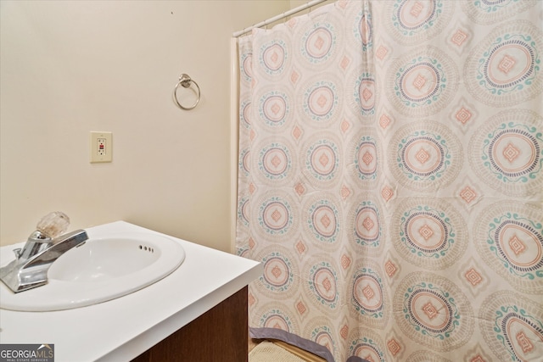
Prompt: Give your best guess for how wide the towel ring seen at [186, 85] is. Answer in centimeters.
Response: 16

